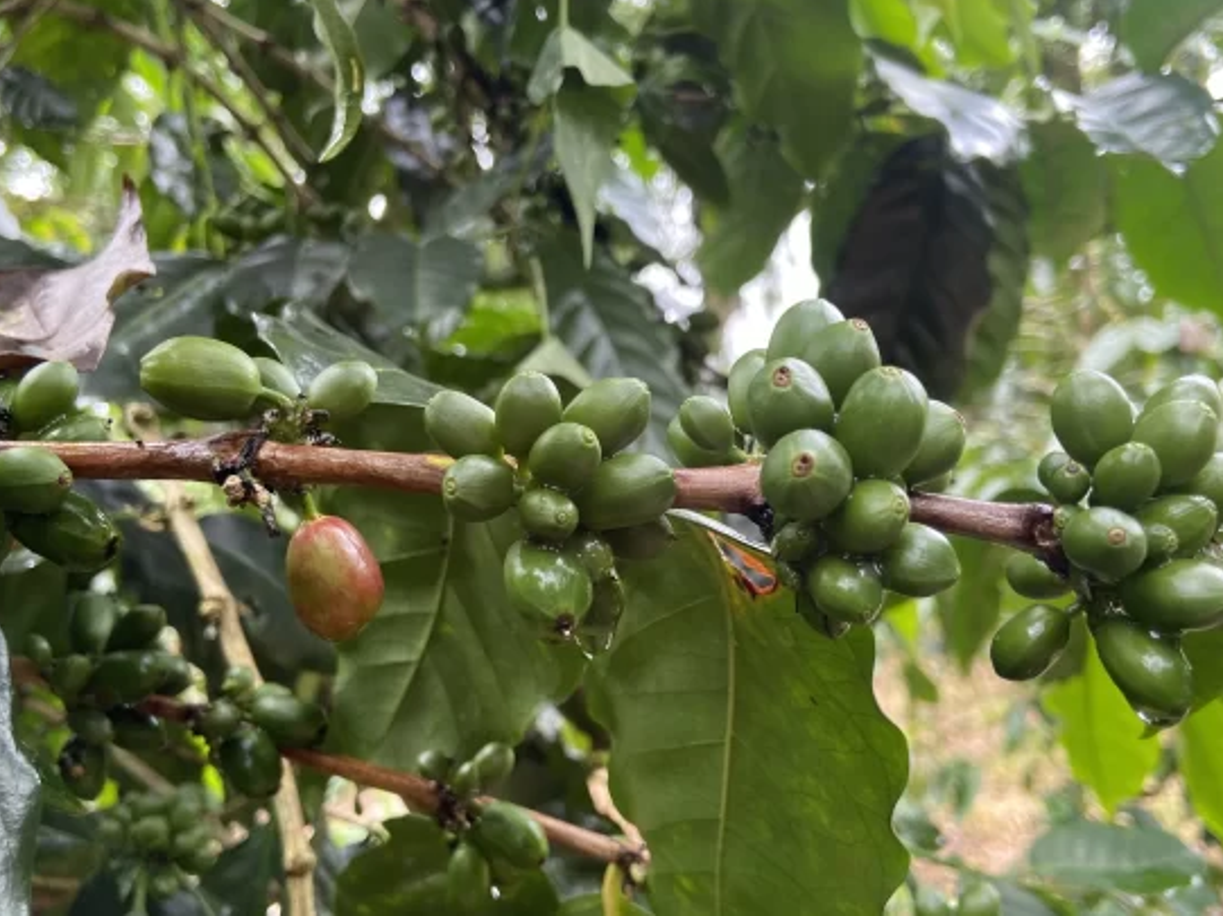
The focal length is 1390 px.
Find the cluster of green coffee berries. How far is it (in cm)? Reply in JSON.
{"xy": [1135, 534], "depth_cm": 16.7}
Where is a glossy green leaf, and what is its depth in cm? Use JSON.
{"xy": [437, 638], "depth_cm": 24.5}
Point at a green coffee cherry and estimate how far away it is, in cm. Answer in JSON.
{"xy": [202, 378], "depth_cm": 17.6}
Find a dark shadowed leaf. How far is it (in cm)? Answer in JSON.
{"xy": [937, 265], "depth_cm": 39.0}
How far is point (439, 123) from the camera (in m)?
0.425
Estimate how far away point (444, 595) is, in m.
0.243
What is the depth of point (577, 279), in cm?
36.9
